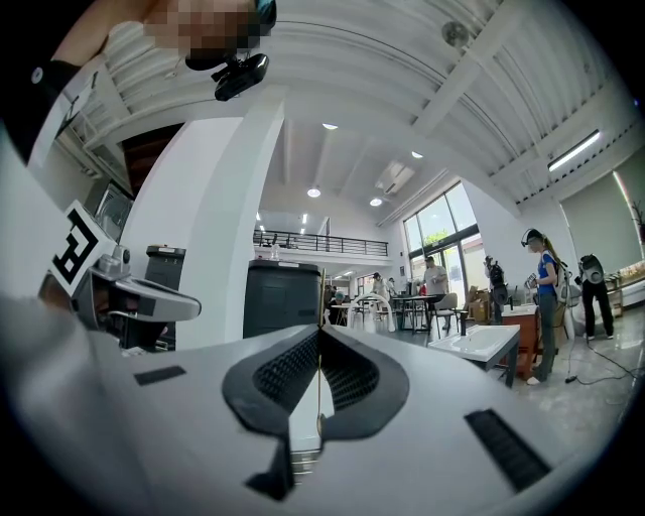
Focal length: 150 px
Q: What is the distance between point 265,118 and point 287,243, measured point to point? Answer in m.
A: That's roughly 5.383m.
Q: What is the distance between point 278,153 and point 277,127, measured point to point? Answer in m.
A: That's roughly 4.283m.
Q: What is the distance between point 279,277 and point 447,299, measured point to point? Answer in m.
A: That's roughly 2.832m.
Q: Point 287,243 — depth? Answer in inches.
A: Roughly 237.7in from the viewpoint.
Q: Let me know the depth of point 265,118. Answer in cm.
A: 77.9cm from the camera.
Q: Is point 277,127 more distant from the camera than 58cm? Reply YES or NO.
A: YES
